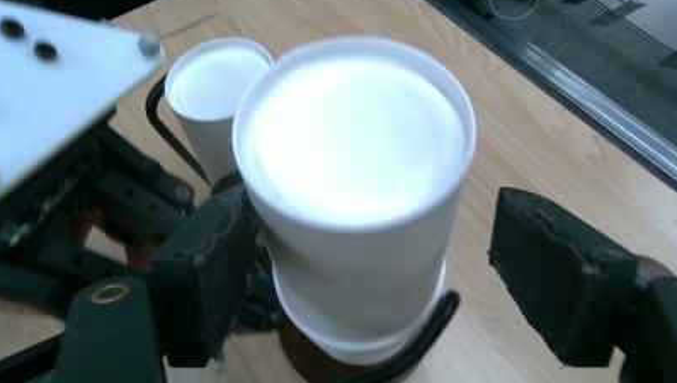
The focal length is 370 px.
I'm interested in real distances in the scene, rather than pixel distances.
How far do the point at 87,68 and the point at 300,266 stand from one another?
7.7cm

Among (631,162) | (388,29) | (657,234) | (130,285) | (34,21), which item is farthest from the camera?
(388,29)

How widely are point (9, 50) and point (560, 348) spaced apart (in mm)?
136

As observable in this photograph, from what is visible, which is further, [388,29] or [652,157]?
[652,157]

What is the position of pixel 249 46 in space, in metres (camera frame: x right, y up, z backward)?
(-0.046, 0.075, -0.192)

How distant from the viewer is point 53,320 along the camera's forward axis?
279 millimetres

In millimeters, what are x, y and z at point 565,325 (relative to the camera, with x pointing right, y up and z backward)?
(45, -26, -71)

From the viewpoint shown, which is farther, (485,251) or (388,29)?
(388,29)

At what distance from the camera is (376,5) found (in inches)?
16.71

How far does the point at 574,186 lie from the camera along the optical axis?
30.0 cm

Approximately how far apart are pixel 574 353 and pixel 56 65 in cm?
13.1

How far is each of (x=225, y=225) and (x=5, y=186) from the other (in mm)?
47

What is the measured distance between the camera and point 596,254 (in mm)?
66

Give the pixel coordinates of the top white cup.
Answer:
[354,171]

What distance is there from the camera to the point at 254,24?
1.396 feet

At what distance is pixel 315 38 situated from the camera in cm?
40.6

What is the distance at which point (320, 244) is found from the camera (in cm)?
9.5

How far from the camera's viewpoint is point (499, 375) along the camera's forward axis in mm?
241
